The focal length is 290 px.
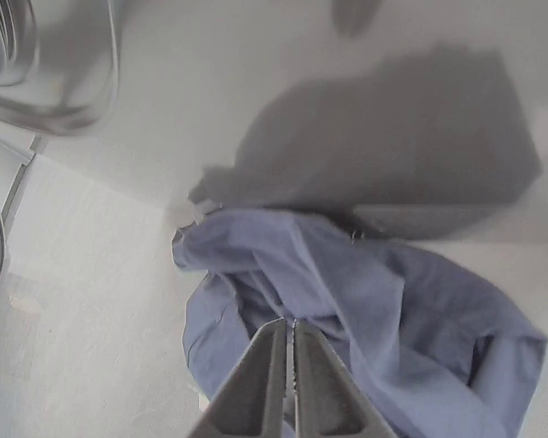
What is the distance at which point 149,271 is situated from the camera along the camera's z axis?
49.5cm

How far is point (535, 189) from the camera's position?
0.098m

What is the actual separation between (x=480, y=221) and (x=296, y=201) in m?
0.121

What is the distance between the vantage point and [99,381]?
0.491m

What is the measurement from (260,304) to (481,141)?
0.770ft

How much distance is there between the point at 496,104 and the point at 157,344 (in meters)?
0.489

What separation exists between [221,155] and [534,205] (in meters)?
0.168

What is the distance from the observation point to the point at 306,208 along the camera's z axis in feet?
0.704

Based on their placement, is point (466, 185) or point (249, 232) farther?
point (249, 232)

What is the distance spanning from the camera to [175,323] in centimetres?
41.4

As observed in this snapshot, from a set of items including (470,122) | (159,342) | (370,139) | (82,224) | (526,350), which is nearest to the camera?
(470,122)

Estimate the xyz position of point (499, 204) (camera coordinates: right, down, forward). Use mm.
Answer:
(111, -3, 121)

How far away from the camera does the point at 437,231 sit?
0.191 m

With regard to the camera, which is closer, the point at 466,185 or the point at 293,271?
the point at 466,185

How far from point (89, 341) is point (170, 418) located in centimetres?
31.4

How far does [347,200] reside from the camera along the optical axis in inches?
6.74

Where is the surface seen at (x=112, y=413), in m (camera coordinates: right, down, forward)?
(-0.282, 0.355, 0.439)

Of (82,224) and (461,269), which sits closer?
(461,269)

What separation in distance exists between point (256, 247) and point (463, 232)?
169mm

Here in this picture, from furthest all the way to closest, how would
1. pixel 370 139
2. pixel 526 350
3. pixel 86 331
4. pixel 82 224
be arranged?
pixel 82 224 > pixel 86 331 > pixel 526 350 > pixel 370 139

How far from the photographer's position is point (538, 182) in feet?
0.301

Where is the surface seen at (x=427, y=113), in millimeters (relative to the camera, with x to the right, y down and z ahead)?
(46, -30, 77)

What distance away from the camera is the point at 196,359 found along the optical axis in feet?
0.950
